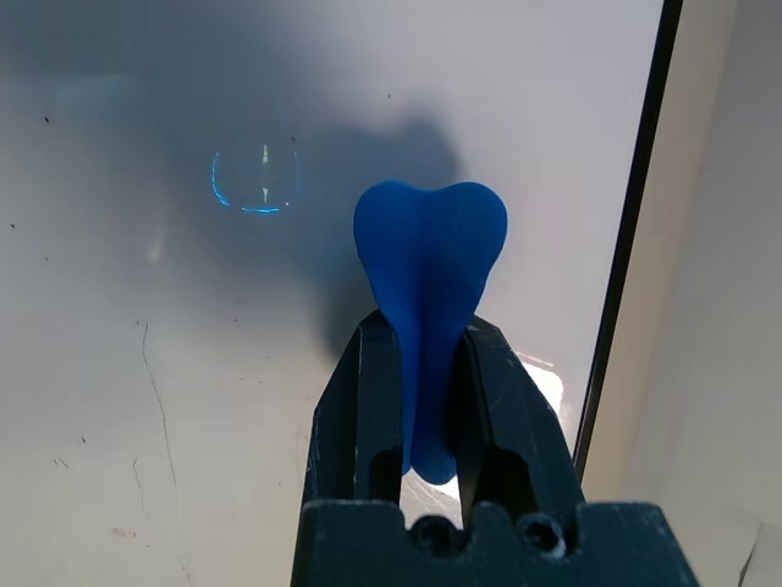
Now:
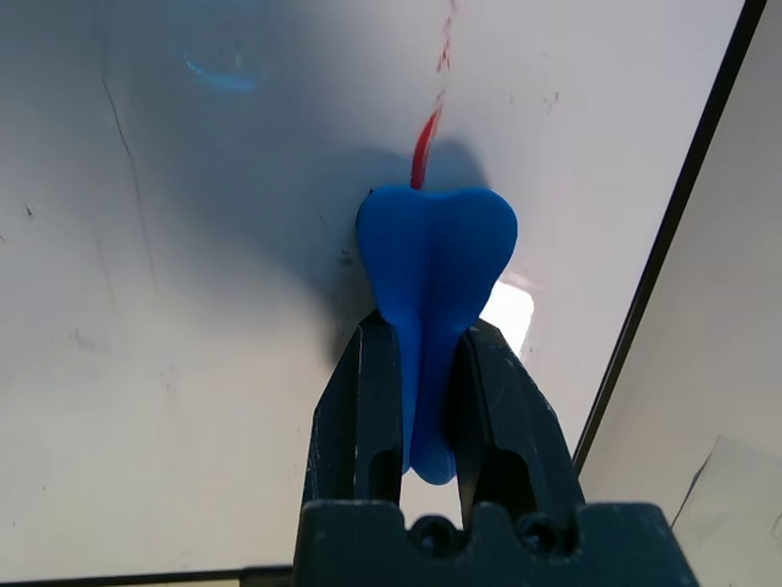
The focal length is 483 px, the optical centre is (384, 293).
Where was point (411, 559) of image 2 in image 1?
on the gripper
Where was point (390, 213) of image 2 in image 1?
moved
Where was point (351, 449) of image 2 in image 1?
on the gripper
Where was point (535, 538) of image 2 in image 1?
on the gripper
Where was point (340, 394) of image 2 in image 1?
on the gripper
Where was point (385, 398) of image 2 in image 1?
on the gripper
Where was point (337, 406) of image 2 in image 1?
on the gripper
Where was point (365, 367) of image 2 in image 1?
on the gripper
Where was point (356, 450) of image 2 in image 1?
on the gripper
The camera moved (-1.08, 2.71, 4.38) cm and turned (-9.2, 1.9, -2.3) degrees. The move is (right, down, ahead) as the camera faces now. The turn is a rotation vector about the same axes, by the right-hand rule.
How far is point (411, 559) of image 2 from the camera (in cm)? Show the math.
In image 1: it moves with the camera, so can't triangulate
Estimated depth ≈ 5.6 cm
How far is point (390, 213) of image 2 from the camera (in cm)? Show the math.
In image 1: it moved, so can't triangulate
Estimated depth ≈ 10.3 cm
